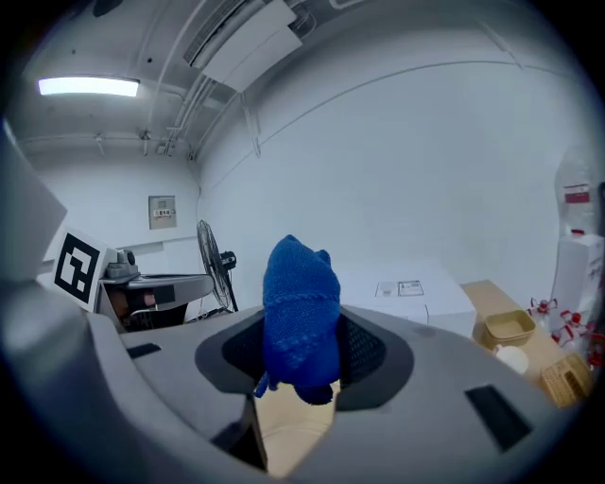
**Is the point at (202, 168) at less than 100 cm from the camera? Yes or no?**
no

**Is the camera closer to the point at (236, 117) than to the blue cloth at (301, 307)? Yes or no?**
no

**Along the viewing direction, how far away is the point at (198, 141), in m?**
1.984 m

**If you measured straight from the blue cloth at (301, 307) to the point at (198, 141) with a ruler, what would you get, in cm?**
329.5 cm

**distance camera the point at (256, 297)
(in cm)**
163.0 cm

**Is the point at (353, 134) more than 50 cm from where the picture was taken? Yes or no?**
yes

